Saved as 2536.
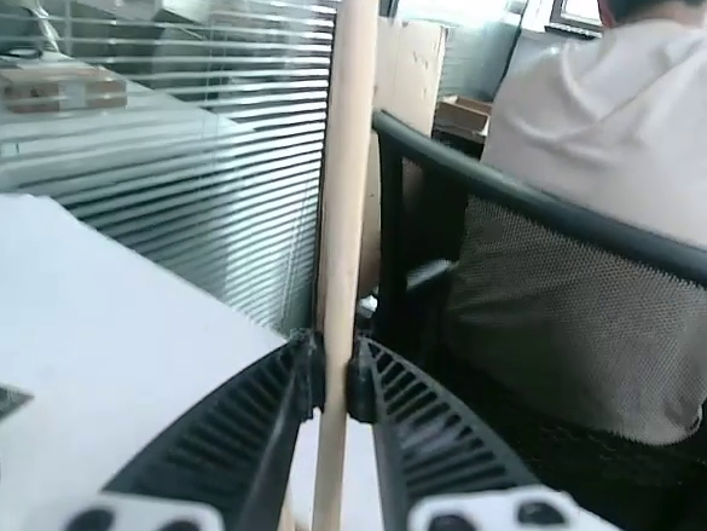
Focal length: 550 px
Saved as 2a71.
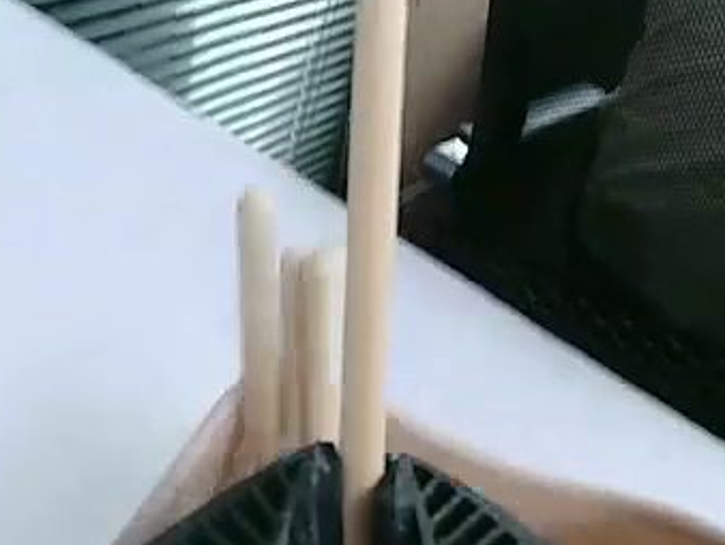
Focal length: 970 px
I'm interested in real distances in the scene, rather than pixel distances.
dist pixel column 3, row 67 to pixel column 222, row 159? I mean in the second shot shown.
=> 12.0 centimetres.
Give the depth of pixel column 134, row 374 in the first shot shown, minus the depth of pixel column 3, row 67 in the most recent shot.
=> -6.9 centimetres.
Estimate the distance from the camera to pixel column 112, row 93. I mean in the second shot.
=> 48.8 centimetres.
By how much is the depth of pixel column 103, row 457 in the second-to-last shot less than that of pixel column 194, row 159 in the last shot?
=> 11.0 centimetres.
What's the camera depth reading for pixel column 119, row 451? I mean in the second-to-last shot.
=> 35.8 centimetres.
